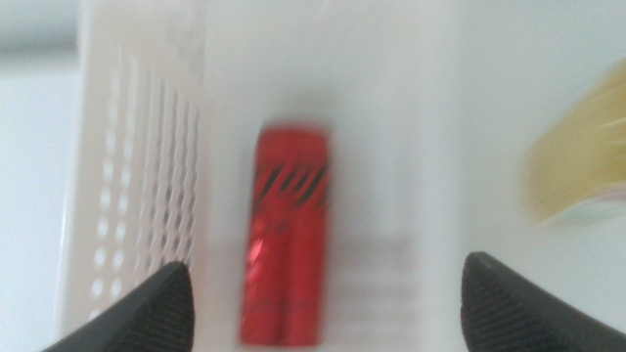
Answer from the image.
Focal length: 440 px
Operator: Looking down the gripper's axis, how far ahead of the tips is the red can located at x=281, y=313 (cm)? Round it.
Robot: 9 cm
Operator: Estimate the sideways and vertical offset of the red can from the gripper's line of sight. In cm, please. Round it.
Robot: left: 2 cm, down: 8 cm
